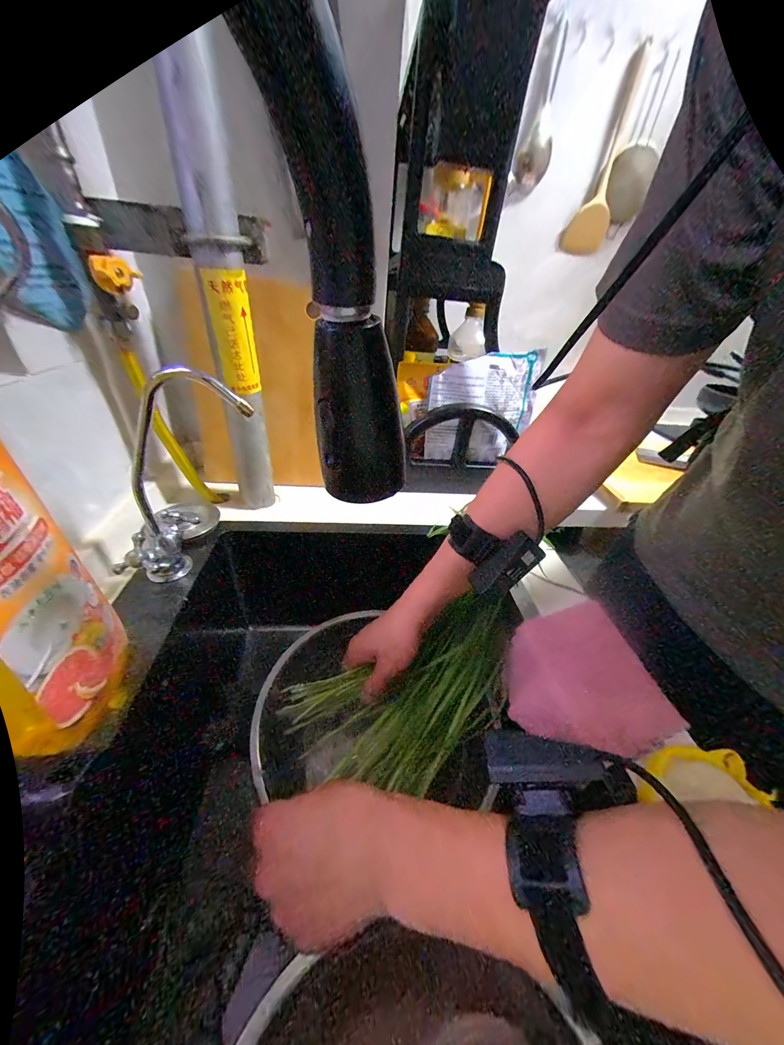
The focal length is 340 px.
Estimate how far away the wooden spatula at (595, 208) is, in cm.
73.1
